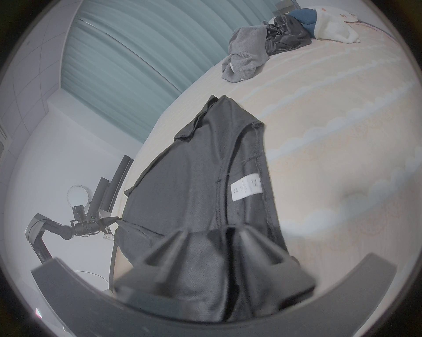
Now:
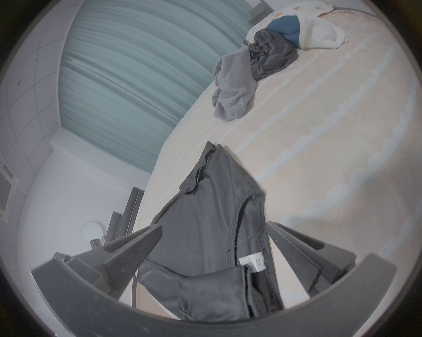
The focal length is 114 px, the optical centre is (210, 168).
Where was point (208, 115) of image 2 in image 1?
[215, 81]
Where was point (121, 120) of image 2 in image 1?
[123, 84]
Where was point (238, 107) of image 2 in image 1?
[247, 68]
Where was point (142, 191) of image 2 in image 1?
[133, 159]
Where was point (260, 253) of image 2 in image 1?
[257, 174]
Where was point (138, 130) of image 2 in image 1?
[139, 96]
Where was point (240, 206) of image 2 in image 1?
[238, 134]
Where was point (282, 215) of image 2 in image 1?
[282, 141]
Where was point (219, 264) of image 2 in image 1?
[206, 198]
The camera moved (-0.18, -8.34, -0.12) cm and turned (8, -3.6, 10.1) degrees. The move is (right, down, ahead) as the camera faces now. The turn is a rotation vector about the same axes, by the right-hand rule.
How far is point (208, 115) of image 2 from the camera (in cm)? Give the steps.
Match in image 1: (215, 81)
Lens distortion: too large to triangulate
Estimated depth ≈ 48.0 cm
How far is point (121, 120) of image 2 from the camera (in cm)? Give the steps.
Match in image 1: (123, 84)
Lens distortion: too large to triangulate
Estimated depth ≈ 145.5 cm
